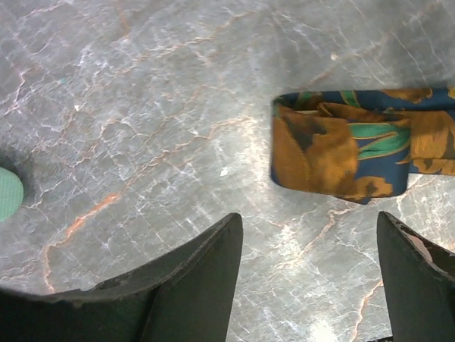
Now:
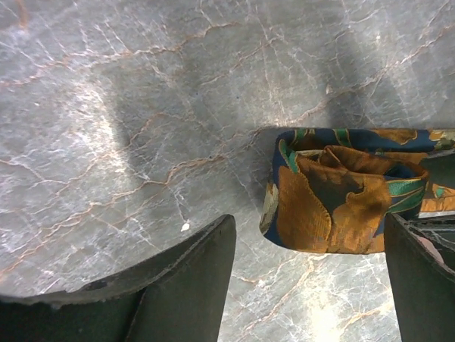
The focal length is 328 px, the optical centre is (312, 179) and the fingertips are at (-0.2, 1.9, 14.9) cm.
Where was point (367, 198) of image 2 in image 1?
[336, 141]
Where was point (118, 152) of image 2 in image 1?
[177, 114]
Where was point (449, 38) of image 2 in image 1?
out of view
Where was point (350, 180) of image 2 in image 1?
[314, 123]
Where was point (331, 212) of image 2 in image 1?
[305, 153]
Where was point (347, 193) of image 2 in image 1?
[312, 135]
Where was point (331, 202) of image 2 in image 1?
[302, 143]
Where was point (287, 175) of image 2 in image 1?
[277, 125]
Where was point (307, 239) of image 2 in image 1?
[291, 177]
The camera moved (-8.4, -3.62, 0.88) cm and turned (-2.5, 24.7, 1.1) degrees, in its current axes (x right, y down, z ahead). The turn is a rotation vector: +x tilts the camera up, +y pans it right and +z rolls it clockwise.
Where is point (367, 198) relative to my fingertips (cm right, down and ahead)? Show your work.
Match in image 1: (336, 141)
Lens distortion: small
Without the rotation = (336, 141) rotated by (2.5, -24.7, -1.1) degrees = (188, 124)
Shift in x = 188 - 367 = -179 px
Pixels from centre = 188 - 312 = -124 px
Depth = (focal length · move right - pixels from centre · move ahead) / shift = (328 · (-8.4) - (-124) · 0.88) / (-179) = (-2755.2 - (-109.12)) / (-179) = -2646.08 / (-179) = 14.8 cm
Right of the camera = (x - centre x) · depth / focal length = (367 - 312) · 14.8 / 328 = 2.5 cm
Down from the camera = (y - centre y) · depth / focal length = (198 - 179) · 14.8 / 328 = 0.9 cm
Offset = (right, down, depth) - fingertips = (2.5, 0.9, 14.8) - (-0.2, 1.9, 14.9) = (2.7, -1.0, -0.1) cm
Is that point where the fingertips would close? maybe
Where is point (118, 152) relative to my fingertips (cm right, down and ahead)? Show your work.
Match in image 1: (177, 114)
Lens distortion: small
Without the rotation = (177, 114) rotated by (2.5, -24.7, -1.1) degrees = (-46, 78)
Shift in x = -46 - 118 = -164 px
Pixels from centre = -46 - 312 = -358 px
Depth = (focal length · move right - pixels from centre · move ahead) / shift = (328 · (-8.4) - (-358) · 0.88) / (-164) = (-2755.2 - (-315.04)) / (-164) = -2440.16 / (-164) = 14.9 cm
Right of the camera = (x - centre x) · depth / focal length = (118 - 312) · 14.9 / 328 = -8.8 cm
Down from the camera = (y - centre y) · depth / focal length = (152 - 179) · 14.9 / 328 = -1.2 cm
Offset = (right, down, depth) - fingertips = (-8.8, -1.2, 14.9) - (-0.2, 1.9, 14.9) = (-8.6, -3.1, 0.0) cm
Is that point where the fingertips would close? no
